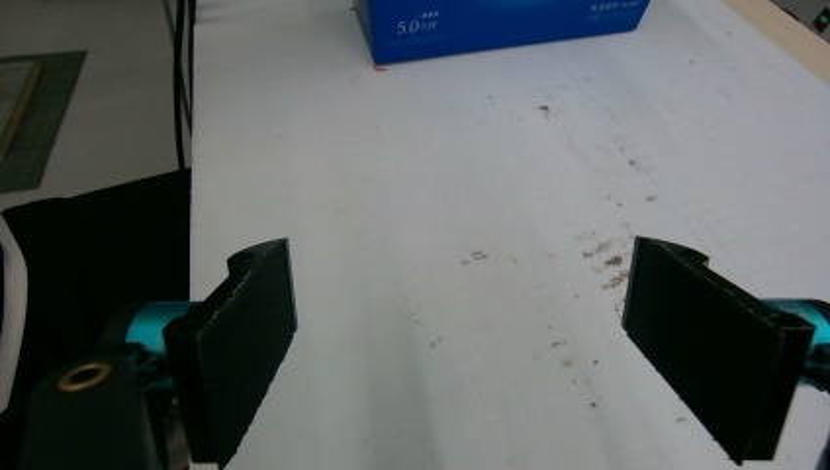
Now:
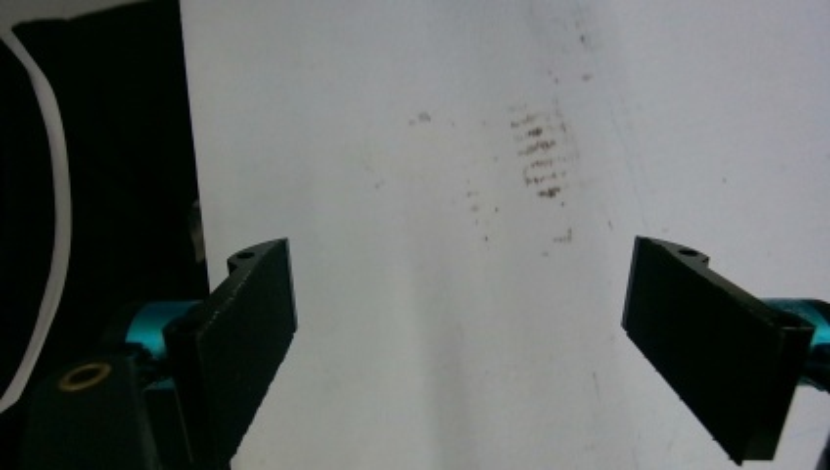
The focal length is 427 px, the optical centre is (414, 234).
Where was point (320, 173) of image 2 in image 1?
[356, 332]
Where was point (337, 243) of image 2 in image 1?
[387, 431]
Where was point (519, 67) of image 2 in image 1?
[574, 194]
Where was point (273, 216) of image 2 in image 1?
[293, 398]
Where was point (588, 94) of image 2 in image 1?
[659, 216]
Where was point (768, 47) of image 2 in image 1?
[828, 157]
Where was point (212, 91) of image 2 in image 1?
[220, 244]
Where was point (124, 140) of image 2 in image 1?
[102, 320]
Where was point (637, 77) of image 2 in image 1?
[705, 194]
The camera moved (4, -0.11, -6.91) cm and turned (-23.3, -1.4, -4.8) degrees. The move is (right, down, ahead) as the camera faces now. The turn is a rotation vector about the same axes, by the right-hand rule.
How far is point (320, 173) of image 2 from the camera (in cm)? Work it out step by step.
Same point in image 1: (356, 332)
Lens distortion: small
With the camera's turn undone = (356, 332) rotated by (23.3, 1.4, 4.8) degrees = (367, 151)
Shift in x = 367 − 320 = 47 px
Pixels from centre = 367 − 414 = -47 px
Depth = (focal length × move right − pixels from centre × move ahead) / shift = (427 × 4 − (-47) × (-6.91)) / 47 = (1708 − 324.77) / 47 = 1383.23 / 47 = 29.4 cm
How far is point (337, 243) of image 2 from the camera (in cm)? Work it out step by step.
Same point in image 1: (387, 431)
Lens distortion: small
With the camera's turn undone = (387, 431) rotated by (23.3, 1.4, 4.8) degrees = (392, 243)
Shift in x = 392 − 337 = 55 px
Pixels from centre = 392 − 414 = -22 px
Depth = (focal length × move right − pixels from centre × move ahead) / shift = (427 × 4 − (-22) × (-6.91)) / 55 = (1708 − 152.02) / 55 = 1555.98 / 55 = 28.3 cm
